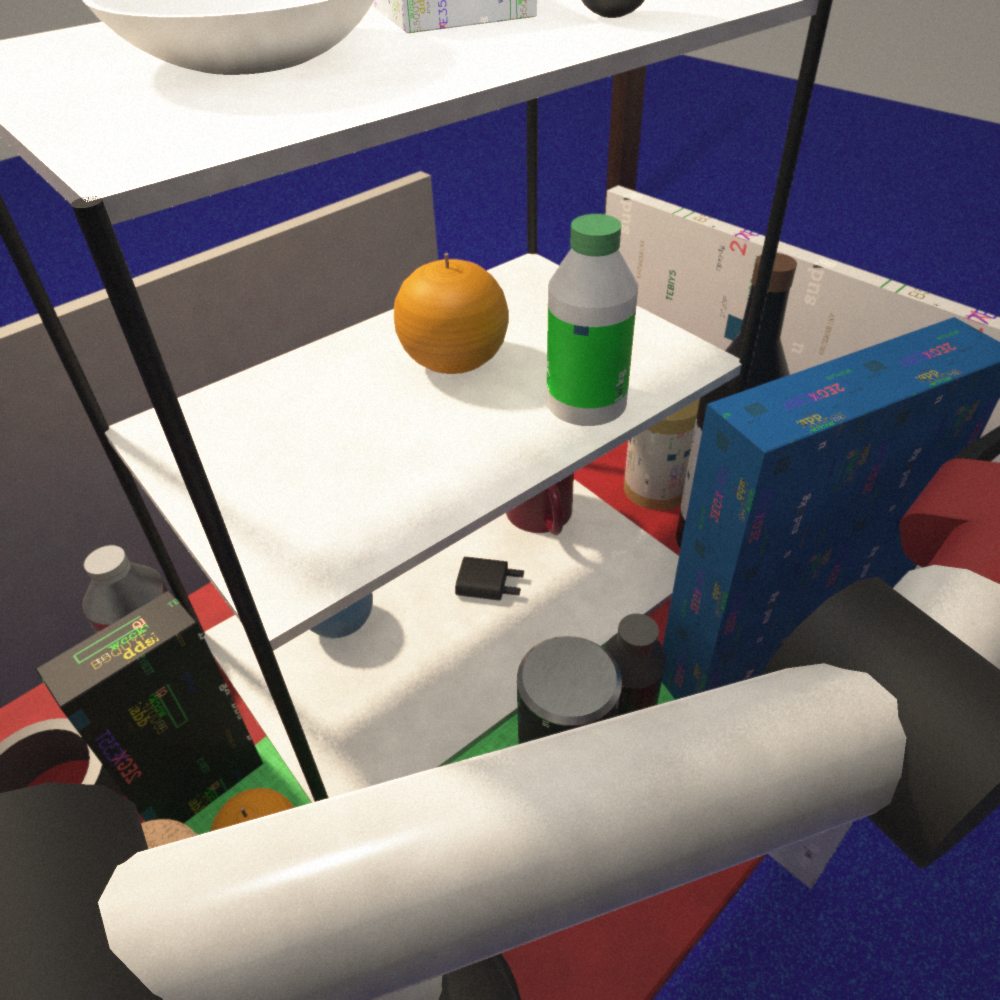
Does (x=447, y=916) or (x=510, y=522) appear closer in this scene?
(x=447, y=916)

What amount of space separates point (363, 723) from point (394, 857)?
0.40 m

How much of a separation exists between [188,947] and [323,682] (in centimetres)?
44.8

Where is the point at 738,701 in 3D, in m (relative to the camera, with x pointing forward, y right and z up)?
(0.322, 0.097, -0.082)

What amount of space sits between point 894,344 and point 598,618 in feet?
1.10

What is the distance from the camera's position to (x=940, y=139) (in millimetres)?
3874

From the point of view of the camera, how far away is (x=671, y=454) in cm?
78.2

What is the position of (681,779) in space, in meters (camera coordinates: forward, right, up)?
(0.291, 0.067, -0.103)

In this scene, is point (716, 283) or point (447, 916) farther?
point (716, 283)

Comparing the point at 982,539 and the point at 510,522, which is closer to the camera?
the point at 982,539

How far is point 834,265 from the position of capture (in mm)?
783

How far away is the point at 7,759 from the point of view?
604 millimetres

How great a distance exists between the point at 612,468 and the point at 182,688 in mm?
517

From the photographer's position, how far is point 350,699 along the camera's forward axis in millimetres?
665

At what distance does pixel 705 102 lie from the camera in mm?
4378

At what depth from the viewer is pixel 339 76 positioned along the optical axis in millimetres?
346

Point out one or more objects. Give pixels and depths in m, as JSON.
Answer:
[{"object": "bowl", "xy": [232, 32], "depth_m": 0.314}]

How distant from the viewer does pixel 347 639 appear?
2.331 ft
